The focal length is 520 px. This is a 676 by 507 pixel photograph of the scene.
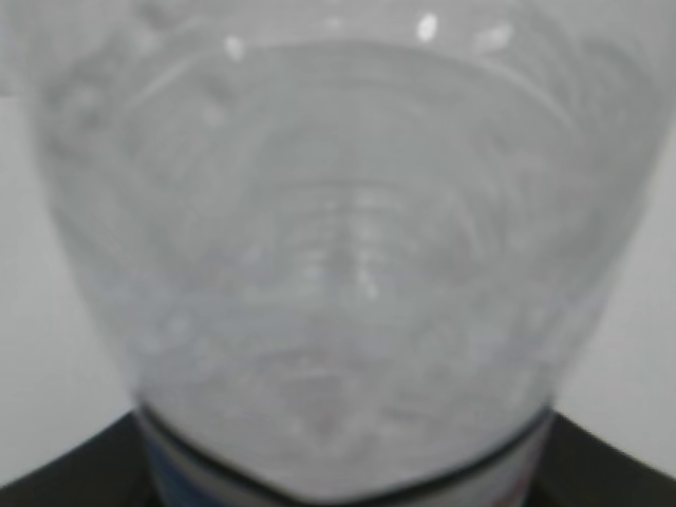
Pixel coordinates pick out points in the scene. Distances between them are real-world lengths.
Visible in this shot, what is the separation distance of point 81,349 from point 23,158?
202 mm

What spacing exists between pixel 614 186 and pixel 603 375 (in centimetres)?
14.1

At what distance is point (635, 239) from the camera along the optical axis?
0.937 feet

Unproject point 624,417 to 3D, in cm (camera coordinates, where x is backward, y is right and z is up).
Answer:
(-20.7, 11.3, -7.3)

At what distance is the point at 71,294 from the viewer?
10.71 inches

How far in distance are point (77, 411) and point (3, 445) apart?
2.9cm

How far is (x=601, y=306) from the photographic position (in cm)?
25.1

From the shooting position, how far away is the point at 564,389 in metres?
0.219

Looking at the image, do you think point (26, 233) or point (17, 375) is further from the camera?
point (26, 233)

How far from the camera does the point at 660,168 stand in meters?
0.336

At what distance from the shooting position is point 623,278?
264 mm

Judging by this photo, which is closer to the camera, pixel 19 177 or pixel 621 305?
pixel 621 305

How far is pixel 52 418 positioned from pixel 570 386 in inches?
8.55

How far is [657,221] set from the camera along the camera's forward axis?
0.296 meters

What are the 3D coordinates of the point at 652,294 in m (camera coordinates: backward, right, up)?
(-0.256, 0.152, -0.029)

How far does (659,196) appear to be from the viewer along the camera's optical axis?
0.313 m

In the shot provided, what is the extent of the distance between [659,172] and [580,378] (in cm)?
18.0

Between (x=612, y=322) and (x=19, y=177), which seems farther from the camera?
(x=19, y=177)

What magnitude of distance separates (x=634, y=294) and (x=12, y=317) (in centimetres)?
30.8

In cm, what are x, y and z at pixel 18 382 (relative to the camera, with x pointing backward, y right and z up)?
(-23.2, -14.3, -6.6)

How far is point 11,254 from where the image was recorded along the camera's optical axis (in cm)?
29.8
